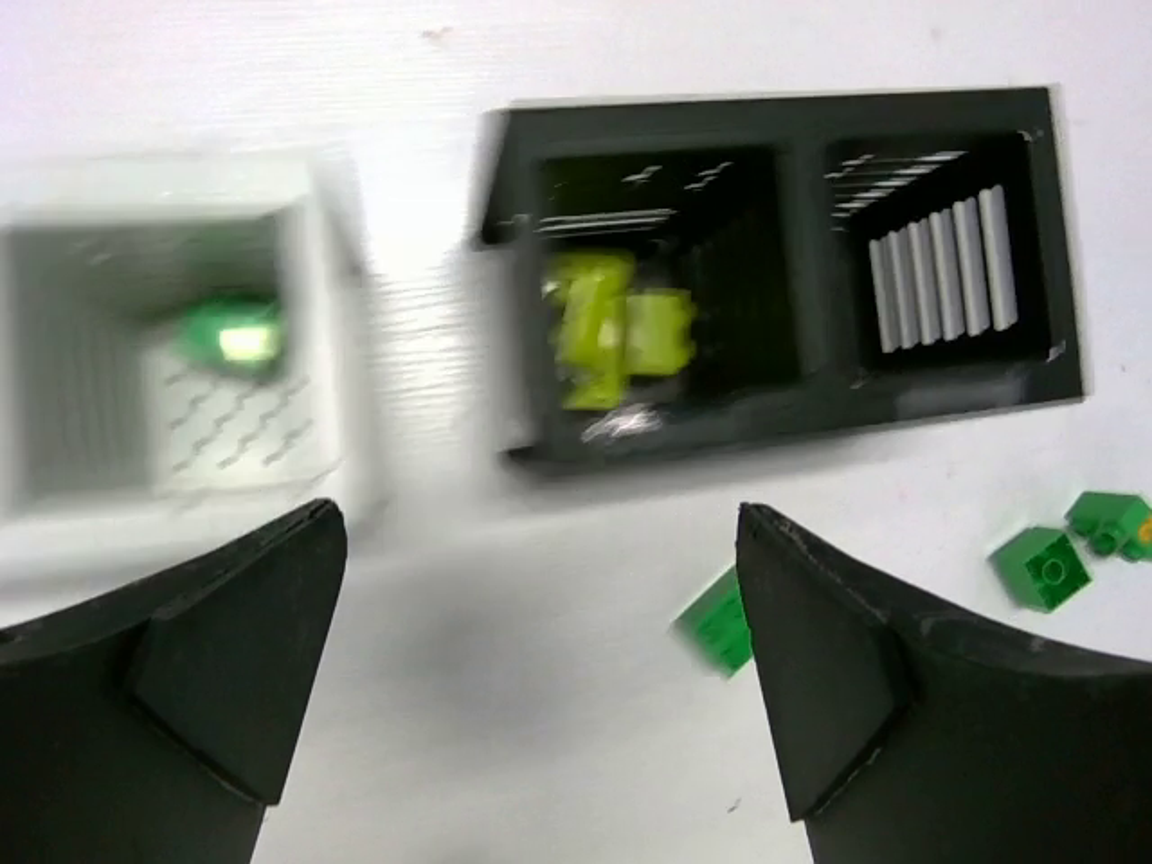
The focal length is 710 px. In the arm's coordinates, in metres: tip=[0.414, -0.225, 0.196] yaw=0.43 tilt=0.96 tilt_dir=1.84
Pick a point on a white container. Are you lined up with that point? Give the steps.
White container: pixel (141, 454)
Going straight down, the gripper lands at: (468, 498)
Offset right in the image ≈ -0.128 m
Offset up in the image ≈ 0.018 m
Image right, in the arm's axes = (cos(yaw), sin(yaw)) = (cos(0.43), sin(0.43)) = (0.909, 0.417)
Image up, in the arm's axes = (-sin(yaw), cos(yaw)) = (-0.417, 0.909)
Move = offset right · image right + offset up · image up = -0.128 · (0.909, 0.417) + 0.018 · (-0.417, 0.909) = (-0.124, -0.037) m
New position = tip + move = (0.414, -0.225) + (-0.124, -0.037) = (0.290, -0.262) m
Distance to move = √((-0.124)² + (-0.037)²) = 0.129 m
Lined up (within 0.02 m)? 0.129 ≥ 0.02, so no
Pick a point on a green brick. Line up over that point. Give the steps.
Green brick: pixel (713, 625)
Going straight down, the gripper lands at: (468, 498)
Offset right in the image ≈ 0.111 m
Offset up in the image ≈ -0.058 m
Image right, in the arm's axes = (cos(yaw), sin(yaw)) = (cos(0.43), sin(0.43)) = (0.909, 0.417)
Image up, in the arm's axes = (-sin(yaw), cos(yaw)) = (-0.417, 0.909)
Move = offset right · image right + offset up · image up = 0.111 · (0.909, 0.417) + (-0.058) · (-0.417, 0.909) = (0.125, -0.006) m
New position = tip + move = (0.414, -0.225) + (0.125, -0.006) = (0.539, -0.231) m
Distance to move = √(0.125² + (-0.006)²) = 0.125 m
Already lined up (within 0.02 m)? 0.125 ≥ 0.02, so no
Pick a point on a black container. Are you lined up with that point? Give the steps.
Black container: pixel (866, 247)
Going straight down, the gripper lands at: (468, 498)
Offset right in the image ≈ 0.174 m
Offset up in the image ≈ 0.114 m
Image right, in the arm's axes = (cos(yaw), sin(yaw)) = (cos(0.43), sin(0.43)) = (0.909, 0.417)
Image up, in the arm's axes = (-sin(yaw), cos(yaw)) = (-0.417, 0.909)
Move = offset right · image right + offset up · image up = 0.174 · (0.909, 0.417) + 0.114 · (-0.417, 0.909) = (0.111, 0.176) m
New position = tip + move = (0.414, -0.225) + (0.111, 0.176) = (0.525, -0.049) m
Distance to move = √(0.111² + 0.176²) = 0.208 m
Lined up (within 0.02 m)? 0.208 ≥ 0.02, so no
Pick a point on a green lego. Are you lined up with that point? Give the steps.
Green lego: pixel (1037, 566)
Going straight down, the gripper lands at: (468, 498)
Offset right in the image ≈ 0.288 m
Offset up in the image ≈ -0.035 m
Image right, in the arm's axes = (cos(yaw), sin(yaw)) = (cos(0.43), sin(0.43)) = (0.909, 0.417)
Image up, in the arm's axes = (-sin(yaw), cos(yaw)) = (-0.417, 0.909)
Move = offset right · image right + offset up · image up = 0.288 · (0.909, 0.417) + (-0.035) · (-0.417, 0.909) = (0.276, 0.088) m
New position = tip + move = (0.414, -0.225) + (0.276, 0.088) = (0.690, -0.137) m
Distance to move = √(0.276² + 0.088²) = 0.290 m
Lined up (within 0.02 m)? 0.290 ≥ 0.02, so no
